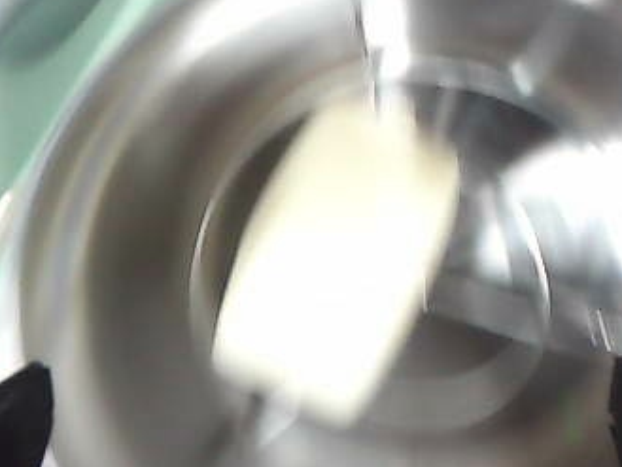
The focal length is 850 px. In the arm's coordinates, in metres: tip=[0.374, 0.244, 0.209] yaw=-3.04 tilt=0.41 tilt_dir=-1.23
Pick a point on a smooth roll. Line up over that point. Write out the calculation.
Smooth roll: pixel (335, 254)
Where the gripper would land: (358, 337)
Error right in the picture ≈ -0.005 m
Error up in the picture ≈ 0.017 m
Picture right, in the arm's axes = (cos(yaw), sin(yaw)) = (cos(-3.04), sin(-3.04)) = (-0.995, -0.101)
Picture up, in the arm's axes = (-sin(yaw), cos(yaw)) = (0.101, -0.995)
Move = error right × picture right + error up × picture up = -0.005 × (-0.995, -0.101) + 0.017 × (0.101, -0.995) = (0.007, -0.016) m
Goal = tip + move = (0.374, 0.244) + (0.007, -0.016) = (0.381, 0.228) m
Length of the move = √(0.007² + (-0.016)²) = 0.017 m
Lined up before moving (within 0.02 m)? 0.017 < 0.02, so yes
